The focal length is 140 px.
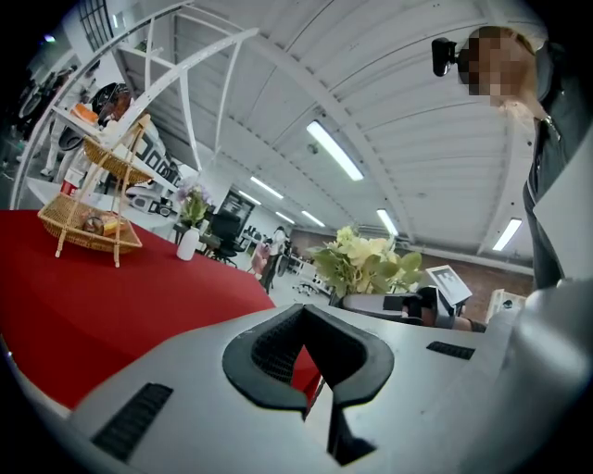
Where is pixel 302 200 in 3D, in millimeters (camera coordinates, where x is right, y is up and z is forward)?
(112, 1318, 4986)

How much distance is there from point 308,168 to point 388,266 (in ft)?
11.315

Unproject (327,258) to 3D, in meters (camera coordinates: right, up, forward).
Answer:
(0.049, -0.039, 0.242)

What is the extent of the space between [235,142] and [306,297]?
4.592 m

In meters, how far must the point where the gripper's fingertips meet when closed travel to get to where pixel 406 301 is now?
0.130

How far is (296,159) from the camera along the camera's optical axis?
9.940 ft

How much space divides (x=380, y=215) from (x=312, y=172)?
1.895 meters

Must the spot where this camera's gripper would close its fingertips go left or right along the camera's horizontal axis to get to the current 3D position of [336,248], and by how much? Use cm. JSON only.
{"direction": "right", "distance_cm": 5.8}

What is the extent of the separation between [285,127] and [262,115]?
19.15 inches

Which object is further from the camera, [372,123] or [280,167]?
[280,167]

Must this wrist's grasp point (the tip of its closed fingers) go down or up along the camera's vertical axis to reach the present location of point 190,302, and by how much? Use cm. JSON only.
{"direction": "down", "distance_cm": 10.2}

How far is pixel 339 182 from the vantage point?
3.184 meters

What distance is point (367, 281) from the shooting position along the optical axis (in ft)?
0.708

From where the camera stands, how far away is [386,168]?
208.4cm

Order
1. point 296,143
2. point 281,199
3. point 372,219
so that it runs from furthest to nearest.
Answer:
1. point 281,199
2. point 372,219
3. point 296,143

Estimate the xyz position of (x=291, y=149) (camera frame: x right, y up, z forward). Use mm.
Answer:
(-172, 1877, 2729)

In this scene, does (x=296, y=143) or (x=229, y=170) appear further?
(x=229, y=170)

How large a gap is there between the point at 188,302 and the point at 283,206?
16.489 ft

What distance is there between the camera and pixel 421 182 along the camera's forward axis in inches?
74.75

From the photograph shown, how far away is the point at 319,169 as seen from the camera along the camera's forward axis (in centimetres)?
304.4

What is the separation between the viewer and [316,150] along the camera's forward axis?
1.955 meters

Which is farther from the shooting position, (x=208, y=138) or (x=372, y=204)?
(x=372, y=204)

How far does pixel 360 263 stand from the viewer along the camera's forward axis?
222mm

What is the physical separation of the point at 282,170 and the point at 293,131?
153.2 centimetres

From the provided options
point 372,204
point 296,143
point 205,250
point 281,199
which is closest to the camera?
point 205,250

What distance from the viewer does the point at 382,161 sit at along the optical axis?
1.982 metres

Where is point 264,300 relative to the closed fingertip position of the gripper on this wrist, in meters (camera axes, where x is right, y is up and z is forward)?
(-0.143, -0.194, 0.397)
